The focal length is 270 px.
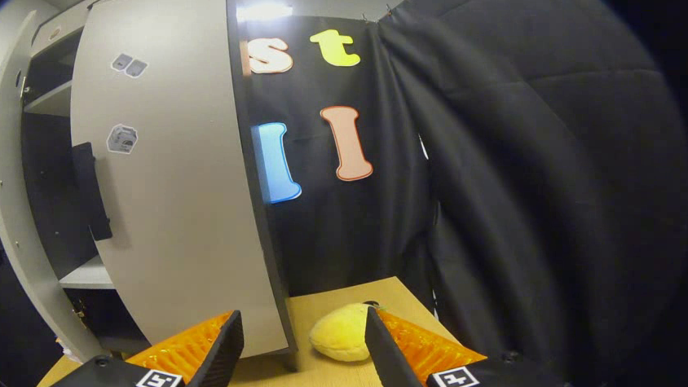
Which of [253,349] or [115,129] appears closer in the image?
[115,129]

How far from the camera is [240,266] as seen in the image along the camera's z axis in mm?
344

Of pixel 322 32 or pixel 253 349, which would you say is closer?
pixel 253 349

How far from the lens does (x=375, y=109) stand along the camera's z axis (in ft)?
3.493

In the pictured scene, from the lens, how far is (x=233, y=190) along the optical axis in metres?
0.325

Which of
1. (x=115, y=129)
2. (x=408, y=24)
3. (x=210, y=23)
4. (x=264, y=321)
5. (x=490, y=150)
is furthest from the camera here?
(x=408, y=24)

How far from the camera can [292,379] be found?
40.8 centimetres

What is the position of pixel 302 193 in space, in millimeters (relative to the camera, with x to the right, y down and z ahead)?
(-138, 0, 867)

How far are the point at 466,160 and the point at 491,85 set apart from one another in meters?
0.308

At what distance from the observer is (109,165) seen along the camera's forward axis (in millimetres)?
232

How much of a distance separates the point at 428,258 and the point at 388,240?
8.44 inches

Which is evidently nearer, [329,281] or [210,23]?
[210,23]

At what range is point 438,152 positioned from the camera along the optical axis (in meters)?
0.962

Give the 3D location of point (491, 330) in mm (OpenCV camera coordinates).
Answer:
(567, 544, 716)

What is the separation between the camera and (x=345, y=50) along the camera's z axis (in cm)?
105.1

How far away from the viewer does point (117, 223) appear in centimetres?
25.2

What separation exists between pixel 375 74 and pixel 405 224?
2.543 feet

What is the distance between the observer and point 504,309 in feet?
2.188

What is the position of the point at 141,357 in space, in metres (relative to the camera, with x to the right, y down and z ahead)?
(-0.082, 0.079, 0.063)

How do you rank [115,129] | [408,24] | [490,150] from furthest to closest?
[408,24] > [490,150] > [115,129]

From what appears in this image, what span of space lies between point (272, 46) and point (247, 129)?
32.31 inches

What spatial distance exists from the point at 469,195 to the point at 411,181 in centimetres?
28.7

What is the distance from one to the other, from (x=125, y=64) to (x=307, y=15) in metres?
1.159
